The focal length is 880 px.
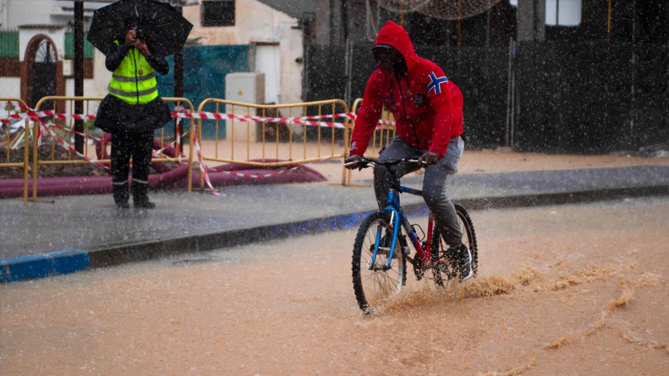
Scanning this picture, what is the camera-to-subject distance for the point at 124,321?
5387 mm

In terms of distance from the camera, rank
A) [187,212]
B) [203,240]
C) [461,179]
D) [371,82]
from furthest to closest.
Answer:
1. [461,179]
2. [187,212]
3. [203,240]
4. [371,82]

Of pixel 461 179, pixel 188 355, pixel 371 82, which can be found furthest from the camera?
pixel 461 179

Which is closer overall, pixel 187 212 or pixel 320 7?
pixel 187 212

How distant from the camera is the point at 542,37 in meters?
23.0

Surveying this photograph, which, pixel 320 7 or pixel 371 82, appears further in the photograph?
pixel 320 7

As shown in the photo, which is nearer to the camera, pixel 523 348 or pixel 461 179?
pixel 523 348

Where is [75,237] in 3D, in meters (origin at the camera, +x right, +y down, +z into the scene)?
(-2.29, 0.43, 7.85)

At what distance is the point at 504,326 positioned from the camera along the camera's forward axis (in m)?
5.22

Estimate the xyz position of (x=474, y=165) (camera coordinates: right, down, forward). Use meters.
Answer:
(2.83, -0.46, 17.84)

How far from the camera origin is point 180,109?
39.0 feet

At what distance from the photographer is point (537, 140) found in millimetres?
21984

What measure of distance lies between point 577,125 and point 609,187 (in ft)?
30.7

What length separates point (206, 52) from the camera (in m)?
27.9

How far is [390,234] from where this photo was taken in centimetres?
563

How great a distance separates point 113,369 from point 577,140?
1909 cm

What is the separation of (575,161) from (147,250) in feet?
45.2

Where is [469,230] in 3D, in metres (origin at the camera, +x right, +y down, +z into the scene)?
(0.98, 0.31, 6.45)

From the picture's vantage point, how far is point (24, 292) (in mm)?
6207

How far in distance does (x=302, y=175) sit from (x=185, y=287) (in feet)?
24.3

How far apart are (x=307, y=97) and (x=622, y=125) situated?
858 cm

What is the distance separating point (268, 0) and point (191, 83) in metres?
3.84

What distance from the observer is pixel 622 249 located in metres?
7.87
